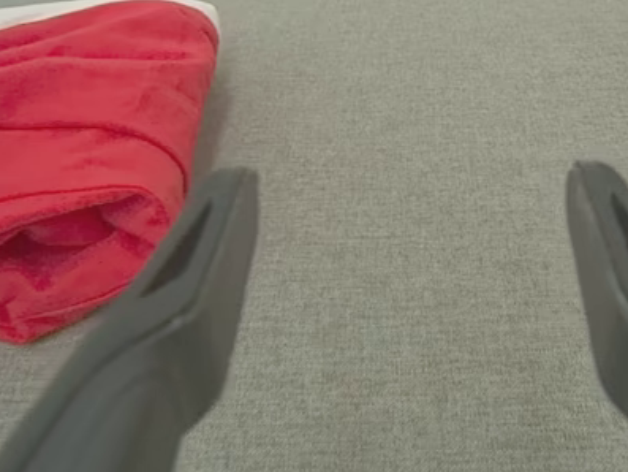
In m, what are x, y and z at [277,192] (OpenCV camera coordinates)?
(-0.013, -0.017, 0.297)

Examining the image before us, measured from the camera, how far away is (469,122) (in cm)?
31.6

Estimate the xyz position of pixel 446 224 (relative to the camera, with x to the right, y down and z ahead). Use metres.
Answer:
(0.047, -0.004, 0.272)

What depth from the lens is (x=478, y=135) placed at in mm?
308

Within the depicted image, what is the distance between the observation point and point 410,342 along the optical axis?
0.24 metres

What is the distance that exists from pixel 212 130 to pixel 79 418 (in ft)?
0.87

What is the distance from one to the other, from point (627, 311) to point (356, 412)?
15.2 cm

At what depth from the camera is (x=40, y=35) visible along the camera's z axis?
0.31 m

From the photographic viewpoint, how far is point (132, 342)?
0.270ft

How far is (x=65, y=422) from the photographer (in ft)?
0.24

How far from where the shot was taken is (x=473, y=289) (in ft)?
0.82

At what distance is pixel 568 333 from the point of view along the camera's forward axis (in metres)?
0.23

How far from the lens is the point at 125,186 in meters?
0.24

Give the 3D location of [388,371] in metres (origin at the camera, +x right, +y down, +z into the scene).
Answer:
(0.022, 0.040, 0.233)

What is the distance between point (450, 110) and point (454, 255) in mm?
88

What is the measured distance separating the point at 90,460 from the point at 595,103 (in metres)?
0.29
